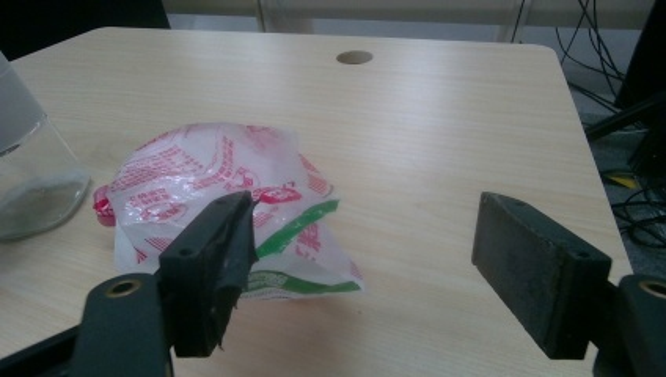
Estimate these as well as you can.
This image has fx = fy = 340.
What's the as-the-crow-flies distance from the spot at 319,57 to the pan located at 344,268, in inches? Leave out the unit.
not in frame
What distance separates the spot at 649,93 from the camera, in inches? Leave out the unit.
42
